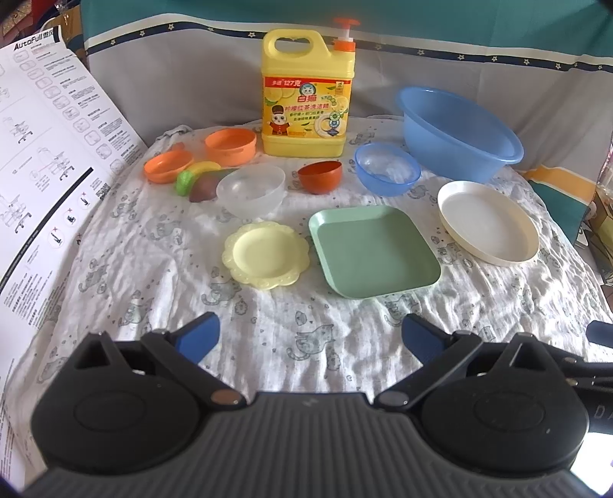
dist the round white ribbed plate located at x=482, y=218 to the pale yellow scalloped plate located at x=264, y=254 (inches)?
About 13.6 in
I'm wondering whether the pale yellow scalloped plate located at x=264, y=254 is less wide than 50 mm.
No
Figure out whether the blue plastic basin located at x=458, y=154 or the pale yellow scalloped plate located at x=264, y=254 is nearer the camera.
The pale yellow scalloped plate
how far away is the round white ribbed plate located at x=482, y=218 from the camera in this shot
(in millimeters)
About 401 mm
